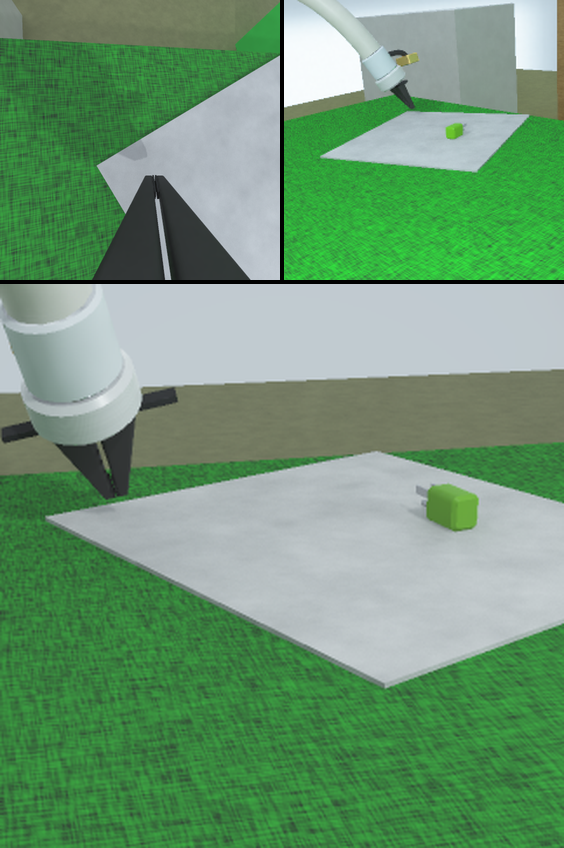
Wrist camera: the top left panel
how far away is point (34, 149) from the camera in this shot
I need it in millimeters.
I'd say 109 millimeters.
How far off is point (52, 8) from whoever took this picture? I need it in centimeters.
Estimated at 90.1 centimeters.
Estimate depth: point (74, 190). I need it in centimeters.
11.0 centimeters.
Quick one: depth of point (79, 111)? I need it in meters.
The depth is 0.121 meters.
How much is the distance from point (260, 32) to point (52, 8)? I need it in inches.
Around 67.6 inches, point to point.
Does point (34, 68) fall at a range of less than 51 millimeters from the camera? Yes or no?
no
